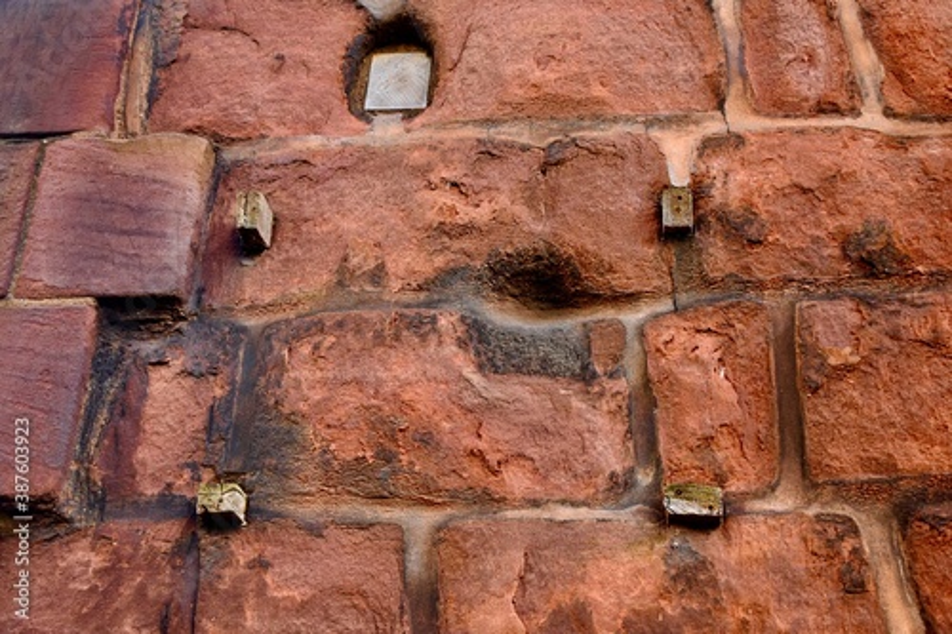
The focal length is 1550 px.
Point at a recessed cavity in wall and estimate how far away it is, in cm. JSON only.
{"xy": [391, 69], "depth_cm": 247.0}
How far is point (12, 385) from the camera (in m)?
2.178
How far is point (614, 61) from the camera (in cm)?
236.0
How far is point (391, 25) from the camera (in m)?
2.478
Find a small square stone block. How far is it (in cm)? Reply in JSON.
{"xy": [398, 82], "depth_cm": 244.6}
